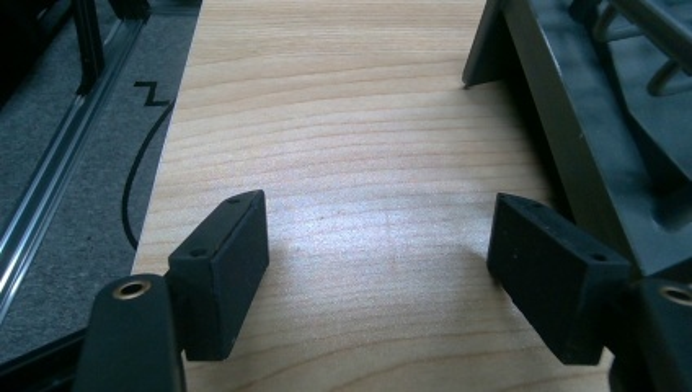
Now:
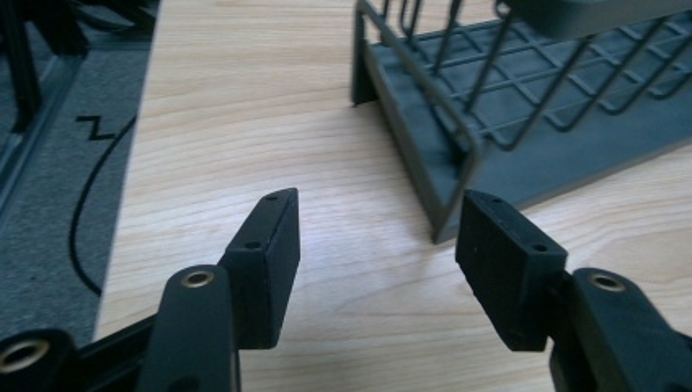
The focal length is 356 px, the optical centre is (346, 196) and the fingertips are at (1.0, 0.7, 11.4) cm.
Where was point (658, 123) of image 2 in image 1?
out of view
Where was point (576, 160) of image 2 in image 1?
out of view
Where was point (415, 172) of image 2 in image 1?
[571, 188]
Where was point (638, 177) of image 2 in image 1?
out of view
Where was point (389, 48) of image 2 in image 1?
[552, 1]
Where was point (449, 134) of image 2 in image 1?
[651, 151]
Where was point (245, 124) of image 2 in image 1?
[316, 106]
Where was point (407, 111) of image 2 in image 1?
[575, 99]
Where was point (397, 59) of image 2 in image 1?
[563, 17]
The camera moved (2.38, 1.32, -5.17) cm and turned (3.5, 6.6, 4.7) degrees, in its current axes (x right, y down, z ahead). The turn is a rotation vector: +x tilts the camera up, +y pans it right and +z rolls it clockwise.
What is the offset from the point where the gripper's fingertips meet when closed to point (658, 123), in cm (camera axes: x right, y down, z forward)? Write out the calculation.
In image 1: out of view, so can't triangulate
Estimated depth ≈ 18.4 cm
Right of the camera ≈ 16.3 cm
Down from the camera ≈ -3.8 cm
Offset = (right, down, depth) - fingertips = (16.3, -3.8, 18.4) - (1.0, 0.7, 11.4) = (15.3, -4.5, 7.0) cm
Between the fingers? no
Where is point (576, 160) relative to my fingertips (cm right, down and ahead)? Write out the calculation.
In image 1: out of view, so can't triangulate
Estimated depth ≈ 16.7 cm
Right of the camera = (x - centre x) × depth / focal length = (576 - 346) × 16.7 / 356 = 10.8 cm
Down from the camera = (y - centre y) × depth / focal length = (160 - 196) × 16.7 / 356 = -1.7 cm
Offset = (right, down, depth) - fingertips = (10.8, -1.7, 16.7) - (1.0, 0.7, 11.4) = (9.8, -2.4, 5.3) cm
Between the fingers? no
